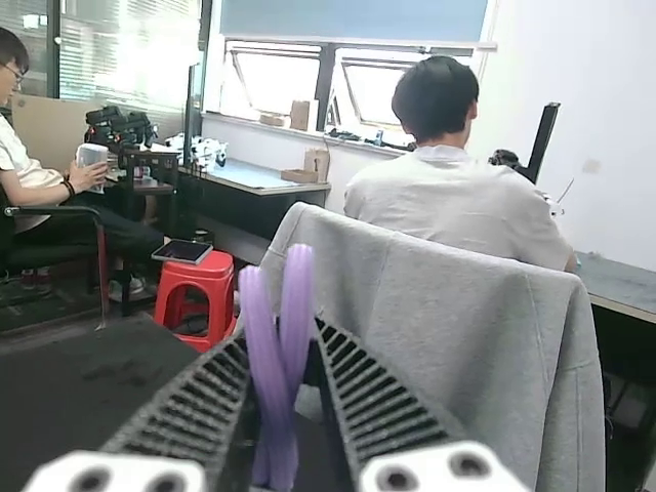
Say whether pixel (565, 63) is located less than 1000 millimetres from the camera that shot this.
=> No
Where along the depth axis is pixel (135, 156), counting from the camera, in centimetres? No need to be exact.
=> About 189 centimetres.
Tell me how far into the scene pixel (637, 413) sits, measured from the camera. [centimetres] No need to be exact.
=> 148 centimetres, roughly.
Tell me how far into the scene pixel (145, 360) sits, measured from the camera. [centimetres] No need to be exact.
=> The camera is 67 centimetres from pixel (145, 360).
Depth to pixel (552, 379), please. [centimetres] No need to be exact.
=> Roughly 59 centimetres from the viewpoint.
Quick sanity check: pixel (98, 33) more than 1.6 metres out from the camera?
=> Yes
